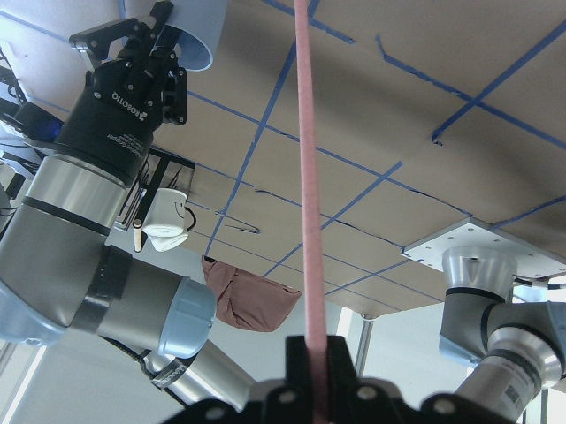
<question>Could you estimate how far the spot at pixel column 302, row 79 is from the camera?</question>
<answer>207 mm</answer>
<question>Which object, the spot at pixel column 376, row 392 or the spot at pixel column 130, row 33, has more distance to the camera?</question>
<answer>the spot at pixel column 130, row 33</answer>
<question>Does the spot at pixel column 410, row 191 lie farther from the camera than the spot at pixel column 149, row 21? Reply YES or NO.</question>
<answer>YES</answer>
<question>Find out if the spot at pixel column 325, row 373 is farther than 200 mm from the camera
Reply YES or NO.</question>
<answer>NO</answer>
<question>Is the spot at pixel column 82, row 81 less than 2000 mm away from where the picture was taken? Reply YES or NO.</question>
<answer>YES</answer>
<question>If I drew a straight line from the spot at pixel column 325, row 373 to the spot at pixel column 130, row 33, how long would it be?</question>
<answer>348 mm</answer>
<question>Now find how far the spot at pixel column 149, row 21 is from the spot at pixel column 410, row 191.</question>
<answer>545 mm</answer>
